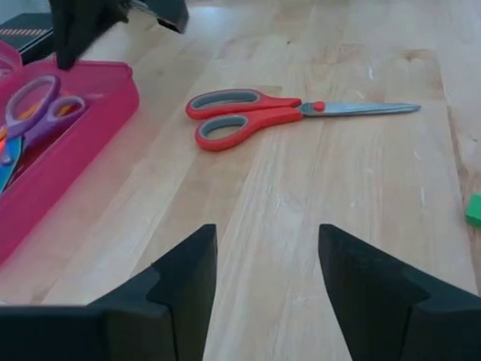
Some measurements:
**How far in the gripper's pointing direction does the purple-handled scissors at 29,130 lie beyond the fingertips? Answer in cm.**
19.5 cm.

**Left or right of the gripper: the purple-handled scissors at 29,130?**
Left.

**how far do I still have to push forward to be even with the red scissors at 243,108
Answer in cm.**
19.0 cm.

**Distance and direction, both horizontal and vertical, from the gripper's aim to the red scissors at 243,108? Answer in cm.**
Left 0.8 cm, up 2.0 cm.

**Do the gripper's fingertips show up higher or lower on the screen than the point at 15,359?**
Higher.

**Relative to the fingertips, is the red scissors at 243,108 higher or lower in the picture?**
Higher.

